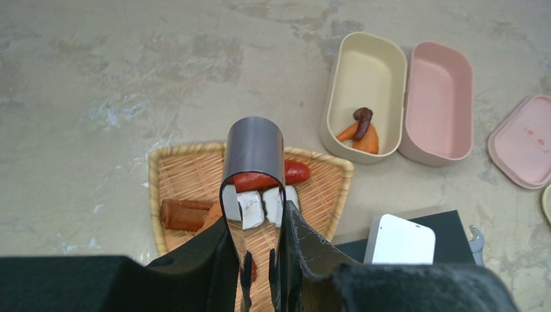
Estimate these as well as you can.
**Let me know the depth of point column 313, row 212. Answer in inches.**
It's about 12.8 inches away.

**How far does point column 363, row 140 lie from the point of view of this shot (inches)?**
The camera is 14.8 inches from point column 363, row 140.

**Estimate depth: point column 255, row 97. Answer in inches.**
Estimated at 15.5 inches.

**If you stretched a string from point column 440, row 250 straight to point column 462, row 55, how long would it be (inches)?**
I'd say 11.7 inches.

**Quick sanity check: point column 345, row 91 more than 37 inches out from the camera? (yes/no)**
No.

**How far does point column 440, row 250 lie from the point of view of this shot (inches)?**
It's 13.5 inches away.

